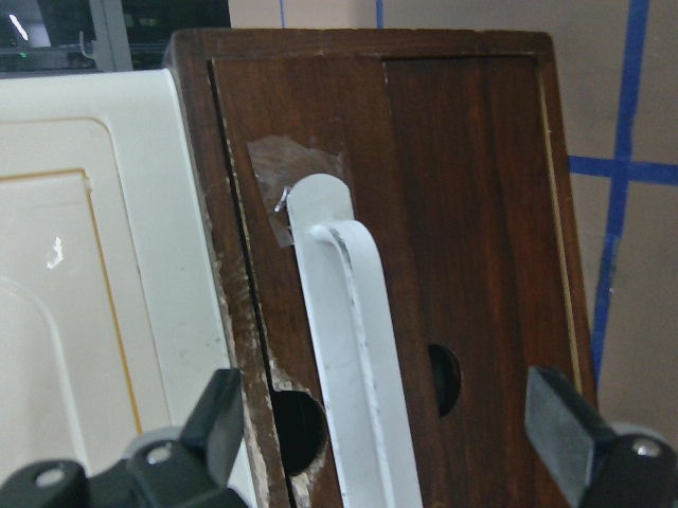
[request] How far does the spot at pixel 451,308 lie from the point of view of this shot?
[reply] The spot at pixel 451,308 lies at roughly 254 mm from the camera.
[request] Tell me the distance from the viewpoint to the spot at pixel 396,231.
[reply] Looking through the camera, the spot at pixel 396,231 is about 237 mm away.
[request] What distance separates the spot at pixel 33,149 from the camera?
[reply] The range from the camera to the spot at pixel 33,149 is 180 mm.
